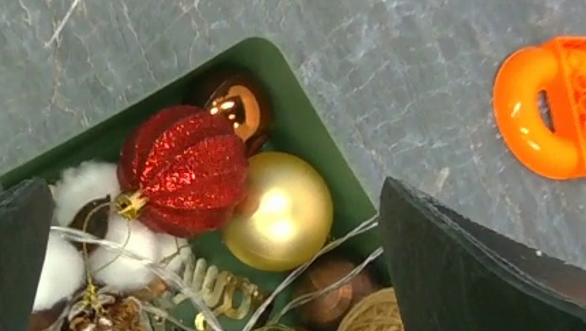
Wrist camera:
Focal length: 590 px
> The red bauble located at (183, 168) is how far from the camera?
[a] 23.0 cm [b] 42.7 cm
a
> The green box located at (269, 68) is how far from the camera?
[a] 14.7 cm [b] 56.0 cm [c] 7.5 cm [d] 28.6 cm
d
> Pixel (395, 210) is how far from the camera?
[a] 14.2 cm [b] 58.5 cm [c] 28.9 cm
a
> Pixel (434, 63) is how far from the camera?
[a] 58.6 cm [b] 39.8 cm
b
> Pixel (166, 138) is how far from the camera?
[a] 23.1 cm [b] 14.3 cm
a
